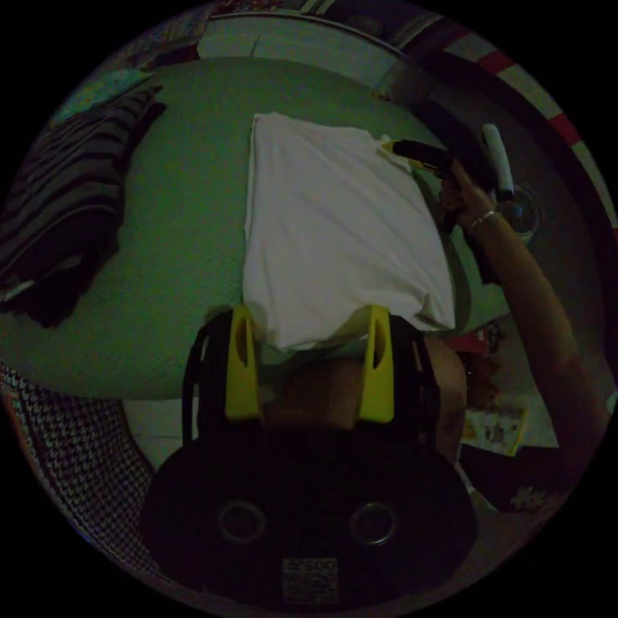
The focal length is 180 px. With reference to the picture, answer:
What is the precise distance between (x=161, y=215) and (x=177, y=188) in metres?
0.049

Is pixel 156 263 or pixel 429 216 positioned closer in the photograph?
pixel 156 263

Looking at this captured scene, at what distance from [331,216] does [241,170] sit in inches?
6.27

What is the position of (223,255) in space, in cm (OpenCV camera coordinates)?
(-11.2, -7.6, 20.4)

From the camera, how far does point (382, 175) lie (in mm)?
304

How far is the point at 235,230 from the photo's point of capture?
0.687ft

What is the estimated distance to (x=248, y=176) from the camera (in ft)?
0.704

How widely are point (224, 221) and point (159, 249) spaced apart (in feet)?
0.308

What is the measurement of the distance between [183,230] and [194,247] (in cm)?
3.1

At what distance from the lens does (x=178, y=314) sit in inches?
7.29

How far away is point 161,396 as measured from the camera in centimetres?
17.6

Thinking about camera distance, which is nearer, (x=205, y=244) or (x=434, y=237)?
(x=205, y=244)

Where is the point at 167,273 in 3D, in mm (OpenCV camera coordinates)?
(-181, -53, 179)

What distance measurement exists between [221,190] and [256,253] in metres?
0.118

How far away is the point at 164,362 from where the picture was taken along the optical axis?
17.8 cm

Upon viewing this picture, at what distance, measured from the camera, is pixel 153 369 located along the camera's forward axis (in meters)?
0.172

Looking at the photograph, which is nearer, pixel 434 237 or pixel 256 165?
pixel 256 165

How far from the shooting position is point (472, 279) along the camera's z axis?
1.283 ft

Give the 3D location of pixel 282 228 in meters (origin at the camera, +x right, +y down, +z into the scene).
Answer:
(-0.040, -0.118, 0.226)

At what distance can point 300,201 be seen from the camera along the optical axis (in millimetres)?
239

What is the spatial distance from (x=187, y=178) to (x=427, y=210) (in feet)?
1.596
